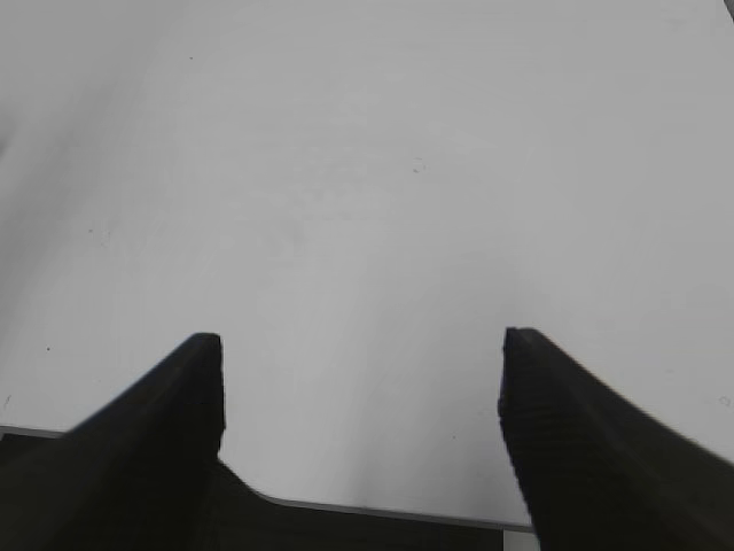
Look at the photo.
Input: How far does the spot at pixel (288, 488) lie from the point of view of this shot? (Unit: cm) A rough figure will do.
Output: 32 centimeters
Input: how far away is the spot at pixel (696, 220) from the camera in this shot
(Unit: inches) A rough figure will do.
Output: 17 inches
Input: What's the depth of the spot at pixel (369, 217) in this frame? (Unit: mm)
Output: 435 millimeters
